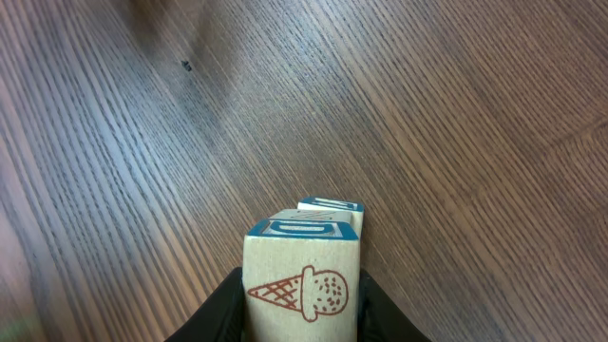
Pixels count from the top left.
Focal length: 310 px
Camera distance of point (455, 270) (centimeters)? Somewhere near 15.5 cm.
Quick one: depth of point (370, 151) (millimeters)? Depth: 163 mm.
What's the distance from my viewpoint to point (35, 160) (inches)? It's 8.2 in away.
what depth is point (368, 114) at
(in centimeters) Roughly 16.3 cm.
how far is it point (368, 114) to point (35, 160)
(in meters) I'd say 0.223 m.
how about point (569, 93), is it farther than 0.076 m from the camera yes
